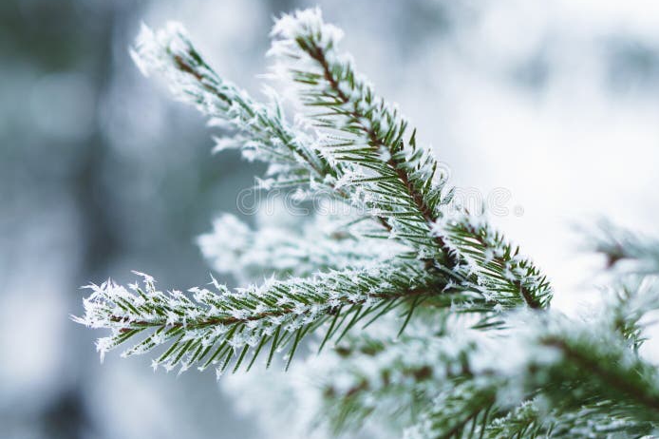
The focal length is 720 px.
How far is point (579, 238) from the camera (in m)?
0.16
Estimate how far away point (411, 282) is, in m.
0.21
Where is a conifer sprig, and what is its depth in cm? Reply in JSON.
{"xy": [248, 313], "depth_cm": 19.4}
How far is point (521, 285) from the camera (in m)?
0.20
